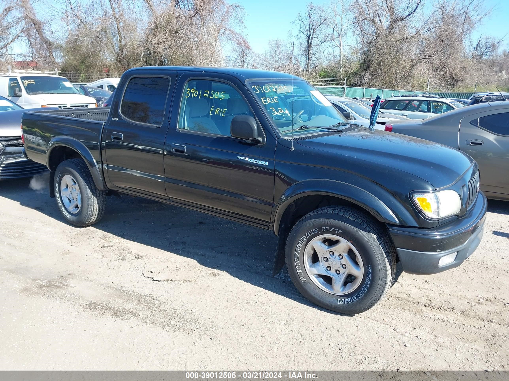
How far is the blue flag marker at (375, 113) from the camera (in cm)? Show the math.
Opposite edges: (378, 95), (370, 128)
Actual size across the view: about 37.4 cm
Size in the image = sqrt((378 - 370)^2 + (128 - 95)^2) = 34 px
Focal length: about 430 px
Depth = focal length * actual size / size in the image = 430 * 37.4 / 34 = 473.0 cm
